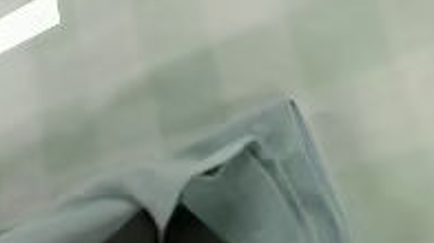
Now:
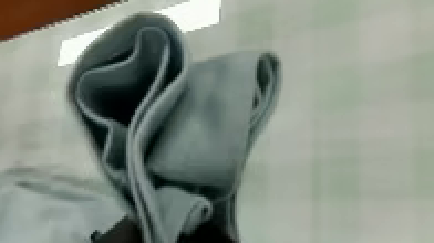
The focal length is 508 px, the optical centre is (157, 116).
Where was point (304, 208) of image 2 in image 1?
out of view
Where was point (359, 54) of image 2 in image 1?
[89, 96]
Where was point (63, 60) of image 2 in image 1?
out of view
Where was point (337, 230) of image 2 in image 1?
out of view
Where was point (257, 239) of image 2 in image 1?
out of view
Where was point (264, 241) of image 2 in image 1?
out of view
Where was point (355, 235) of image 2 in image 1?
out of view
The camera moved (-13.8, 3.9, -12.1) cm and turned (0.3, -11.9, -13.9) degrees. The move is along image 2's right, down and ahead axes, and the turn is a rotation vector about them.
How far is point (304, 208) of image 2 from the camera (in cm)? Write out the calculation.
Match in image 1: out of view, so can't triangulate
Depth by eye ≈ 40.4 cm
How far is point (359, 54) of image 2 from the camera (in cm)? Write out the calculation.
Match in image 1: (89, 96)
Lens distortion: small
With the camera's turn undone = (89, 96) rotated by (-0.3, 11.9, 13.9) degrees = (200, 96)
Shift in x = 200 - 359 = -159 px
Pixels from centre = 200 - 157 = 43 px
Depth = (focal length * move right - pixels from centre * move ahead) / shift = (508 * (-13.8) - 43 * (-12.1)) / (-159) = (-7010.4 - (-520.3)) / (-159) = -6490.1 / (-159) = 40.8 cm
